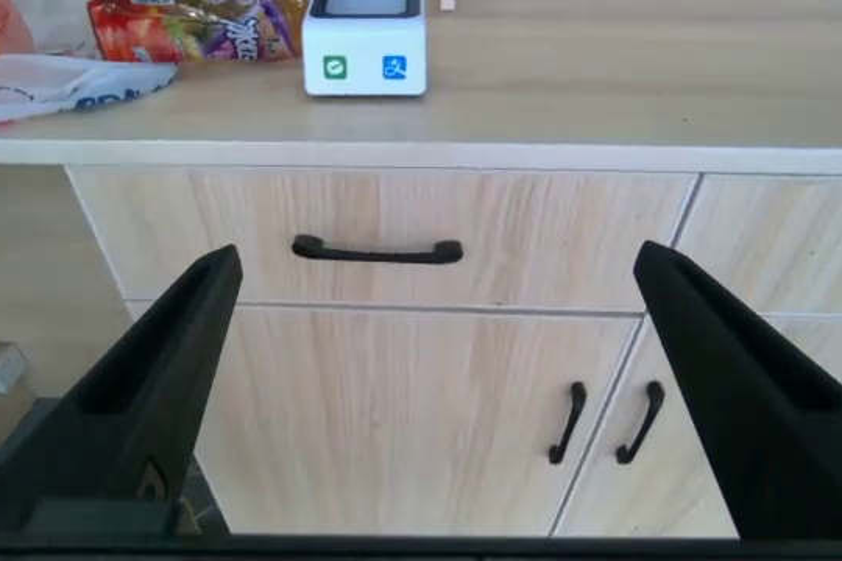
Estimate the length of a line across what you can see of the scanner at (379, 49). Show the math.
True span ~ 9.5 cm
Edge pixels: (303, 49), (426, 49)
Span in pixels = 426 - 303 = 123 px
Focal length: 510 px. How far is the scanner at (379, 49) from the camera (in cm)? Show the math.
Distance from the camera = focal length * true span / span in pixels = 510 * 9.5 / 123 = 39.4 cm
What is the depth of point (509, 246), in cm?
41.5
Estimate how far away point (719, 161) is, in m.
0.367
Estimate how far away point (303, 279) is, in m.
0.440
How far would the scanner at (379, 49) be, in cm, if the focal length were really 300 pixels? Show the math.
Distance from the camera = focal length * true span / span in pixels = 300 * 9.5 / 123 = 23.2 cm
